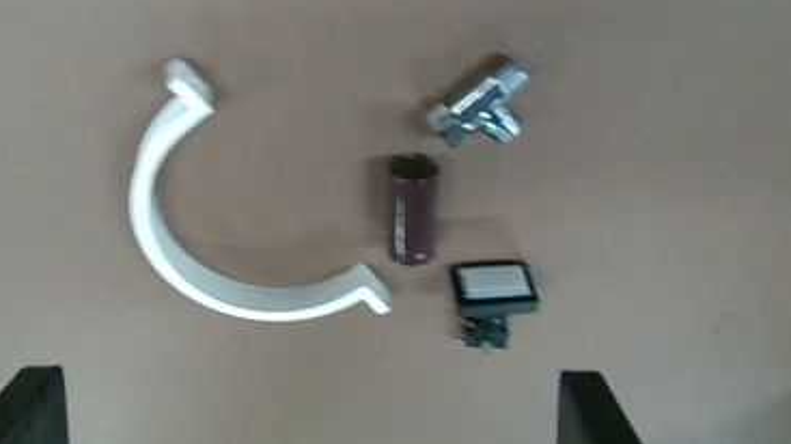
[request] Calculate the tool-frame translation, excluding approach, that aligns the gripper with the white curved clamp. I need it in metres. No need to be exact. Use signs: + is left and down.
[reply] 0.08, -0.03
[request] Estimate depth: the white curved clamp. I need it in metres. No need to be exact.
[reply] 0.45
